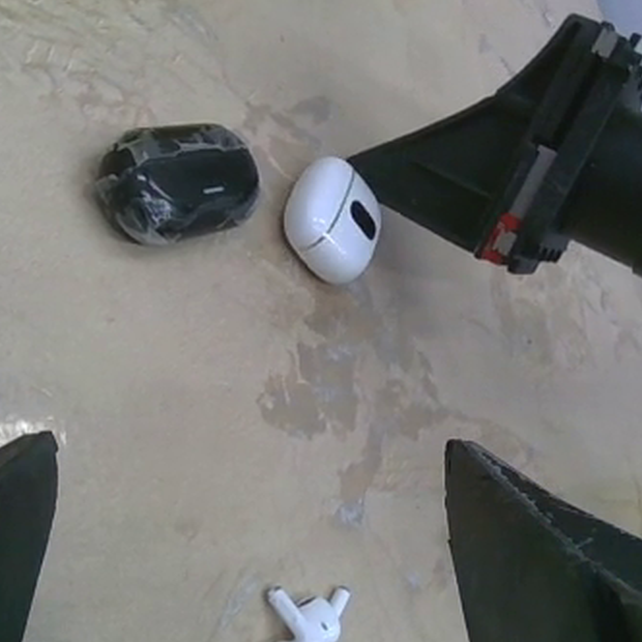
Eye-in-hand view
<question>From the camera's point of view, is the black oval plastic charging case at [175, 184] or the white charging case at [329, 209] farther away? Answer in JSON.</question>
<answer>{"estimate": "white charging case"}</answer>
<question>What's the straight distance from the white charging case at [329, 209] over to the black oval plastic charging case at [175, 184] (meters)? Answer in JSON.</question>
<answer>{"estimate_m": 0.081}</answer>
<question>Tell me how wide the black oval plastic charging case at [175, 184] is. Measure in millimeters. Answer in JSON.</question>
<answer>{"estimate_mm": 37}</answer>
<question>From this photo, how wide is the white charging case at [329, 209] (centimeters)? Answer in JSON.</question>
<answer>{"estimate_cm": 4.4}</answer>
